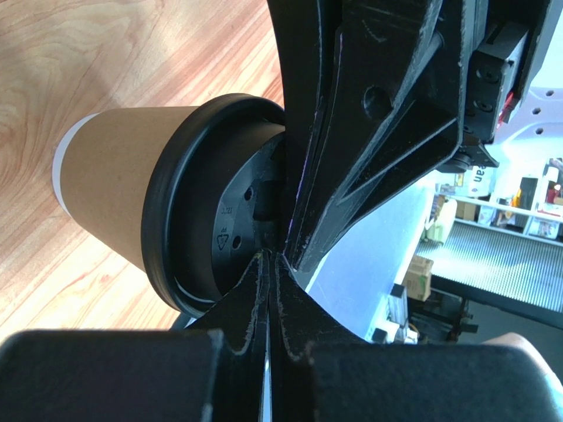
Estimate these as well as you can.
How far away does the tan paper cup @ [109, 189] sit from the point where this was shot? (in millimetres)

136 mm.

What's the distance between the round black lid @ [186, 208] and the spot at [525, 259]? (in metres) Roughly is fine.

4.73 m or so.

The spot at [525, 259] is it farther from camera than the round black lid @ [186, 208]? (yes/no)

yes

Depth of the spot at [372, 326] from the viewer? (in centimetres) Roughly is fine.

Around 76 cm.

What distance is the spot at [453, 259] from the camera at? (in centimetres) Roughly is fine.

Close to 422 cm.

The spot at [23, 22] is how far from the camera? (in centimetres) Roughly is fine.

The spot at [23, 22] sits about 15 cm away.

